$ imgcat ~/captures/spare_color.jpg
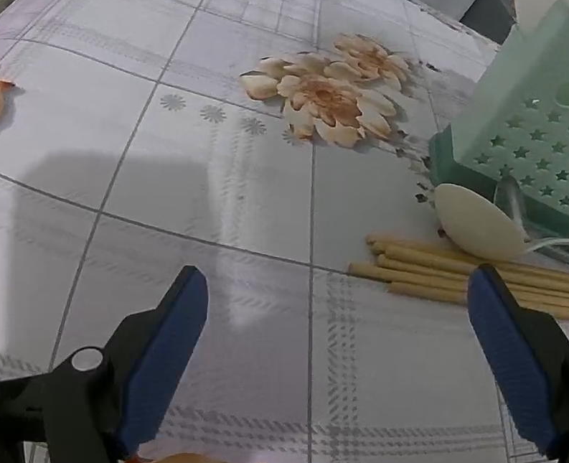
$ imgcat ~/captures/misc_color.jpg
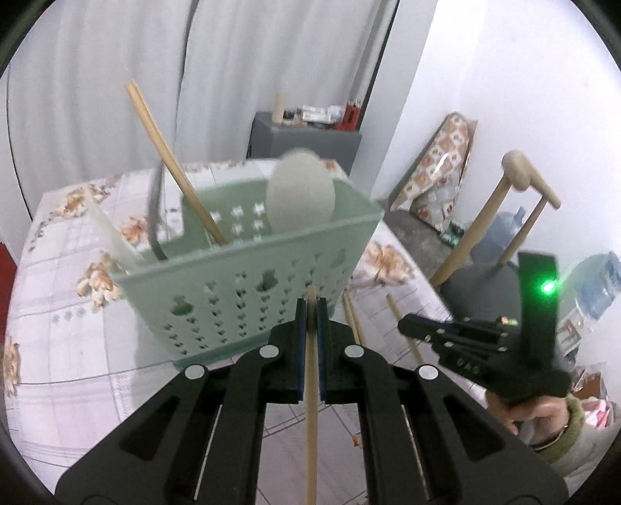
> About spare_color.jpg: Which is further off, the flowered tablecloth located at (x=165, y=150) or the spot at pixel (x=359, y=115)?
the spot at pixel (x=359, y=115)
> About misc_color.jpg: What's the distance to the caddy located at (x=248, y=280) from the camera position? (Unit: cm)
about 13.7 cm
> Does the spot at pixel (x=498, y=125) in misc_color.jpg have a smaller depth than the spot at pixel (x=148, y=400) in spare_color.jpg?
nope
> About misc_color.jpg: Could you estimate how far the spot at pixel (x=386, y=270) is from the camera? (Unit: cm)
about 33.1 cm
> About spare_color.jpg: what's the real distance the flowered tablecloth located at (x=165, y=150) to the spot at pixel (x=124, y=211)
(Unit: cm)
about 4.3 cm
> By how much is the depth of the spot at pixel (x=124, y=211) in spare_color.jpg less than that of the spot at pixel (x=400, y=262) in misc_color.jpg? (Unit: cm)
16.7 cm
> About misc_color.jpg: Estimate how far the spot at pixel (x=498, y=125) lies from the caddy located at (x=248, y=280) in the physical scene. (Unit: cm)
about 173.0 cm
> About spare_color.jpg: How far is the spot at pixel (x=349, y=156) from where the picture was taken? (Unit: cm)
about 25.9 cm
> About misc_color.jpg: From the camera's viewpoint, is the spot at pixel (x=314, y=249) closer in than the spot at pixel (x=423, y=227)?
yep
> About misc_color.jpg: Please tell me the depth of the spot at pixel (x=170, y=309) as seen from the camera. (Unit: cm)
about 11.8 cm
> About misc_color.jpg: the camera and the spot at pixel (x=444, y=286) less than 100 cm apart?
yep
